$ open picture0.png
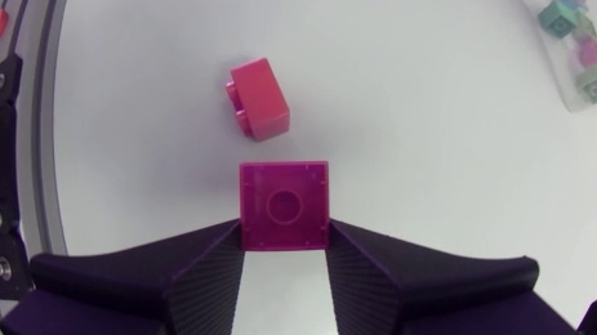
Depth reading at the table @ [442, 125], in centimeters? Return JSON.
{"value_cm": 17}
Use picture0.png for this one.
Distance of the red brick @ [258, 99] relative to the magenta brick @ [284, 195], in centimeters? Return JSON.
{"value_cm": 5}
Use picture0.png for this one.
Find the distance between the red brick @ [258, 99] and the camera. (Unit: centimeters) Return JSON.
{"value_cm": 13}
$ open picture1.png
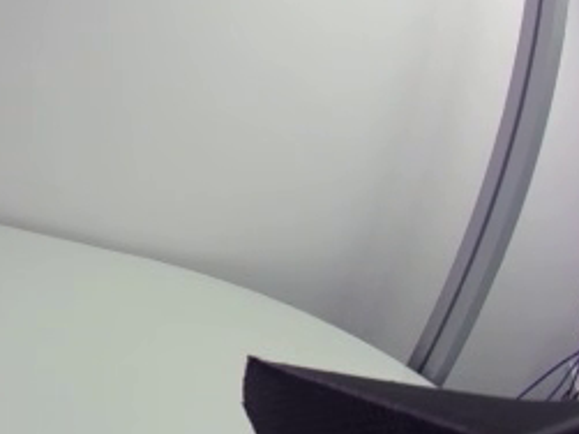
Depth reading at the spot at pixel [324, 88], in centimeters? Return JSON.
{"value_cm": 82}
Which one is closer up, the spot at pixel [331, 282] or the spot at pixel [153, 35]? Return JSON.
{"value": "spot at pixel [153, 35]"}
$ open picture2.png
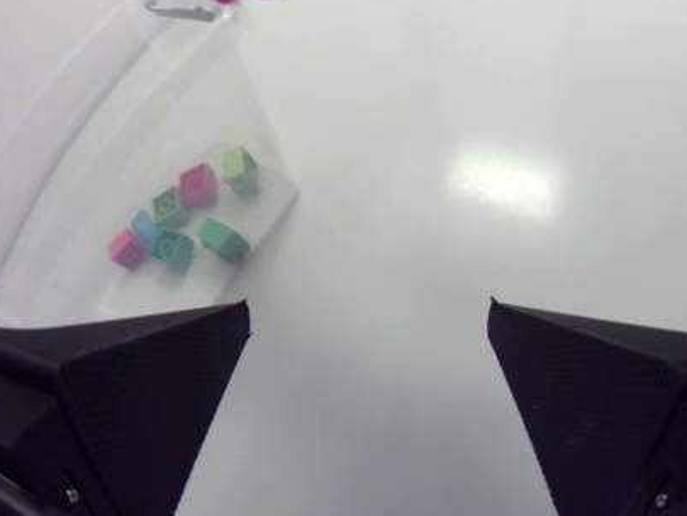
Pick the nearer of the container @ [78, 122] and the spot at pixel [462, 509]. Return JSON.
{"value": "spot at pixel [462, 509]"}
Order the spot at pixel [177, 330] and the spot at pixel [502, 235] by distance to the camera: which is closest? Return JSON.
{"value": "spot at pixel [177, 330]"}
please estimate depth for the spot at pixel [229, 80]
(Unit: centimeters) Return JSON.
{"value_cm": 20}
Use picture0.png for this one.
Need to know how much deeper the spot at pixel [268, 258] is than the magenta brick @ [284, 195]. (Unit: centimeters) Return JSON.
{"value_cm": 5}
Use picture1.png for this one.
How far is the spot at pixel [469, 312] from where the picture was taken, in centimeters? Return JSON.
{"value_cm": 72}
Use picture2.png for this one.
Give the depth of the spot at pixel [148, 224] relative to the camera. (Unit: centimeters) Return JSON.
{"value_cm": 21}
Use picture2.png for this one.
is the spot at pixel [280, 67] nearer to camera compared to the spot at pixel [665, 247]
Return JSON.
{"value": false}
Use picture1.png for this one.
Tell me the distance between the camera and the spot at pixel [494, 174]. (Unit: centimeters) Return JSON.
{"value_cm": 71}
